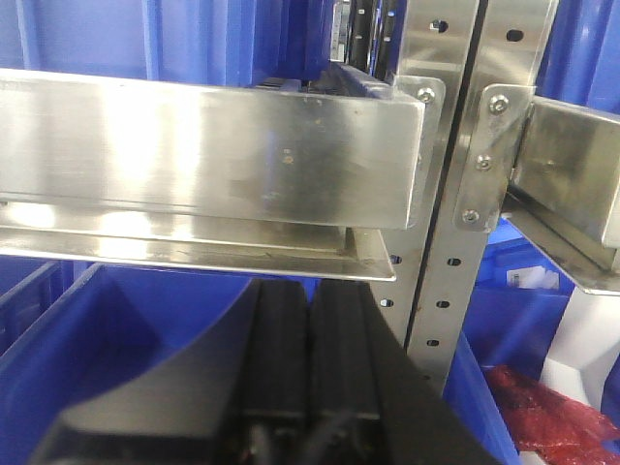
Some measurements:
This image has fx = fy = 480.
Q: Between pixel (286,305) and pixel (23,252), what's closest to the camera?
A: pixel (286,305)
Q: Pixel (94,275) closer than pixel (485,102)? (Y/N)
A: N
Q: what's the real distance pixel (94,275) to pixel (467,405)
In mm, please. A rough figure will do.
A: 640
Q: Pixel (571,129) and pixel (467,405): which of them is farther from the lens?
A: pixel (467,405)
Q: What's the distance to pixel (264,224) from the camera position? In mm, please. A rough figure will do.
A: 269
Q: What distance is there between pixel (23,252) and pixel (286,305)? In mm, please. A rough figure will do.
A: 213
